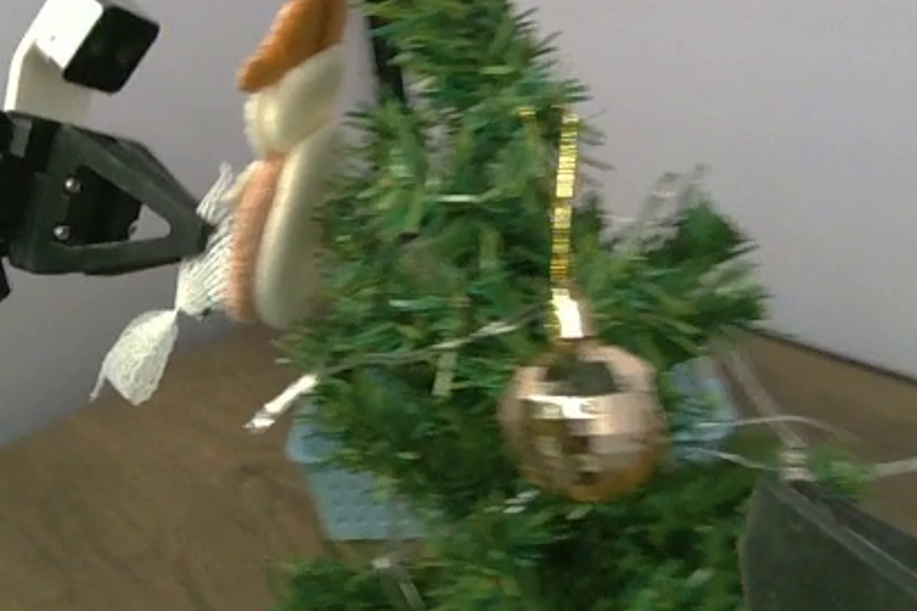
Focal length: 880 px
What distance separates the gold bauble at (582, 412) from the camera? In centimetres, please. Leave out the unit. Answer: 19
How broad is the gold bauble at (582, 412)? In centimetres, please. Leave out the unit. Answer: 3
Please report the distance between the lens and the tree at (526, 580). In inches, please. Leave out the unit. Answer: 9
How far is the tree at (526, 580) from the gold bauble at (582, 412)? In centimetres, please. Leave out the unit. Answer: 6
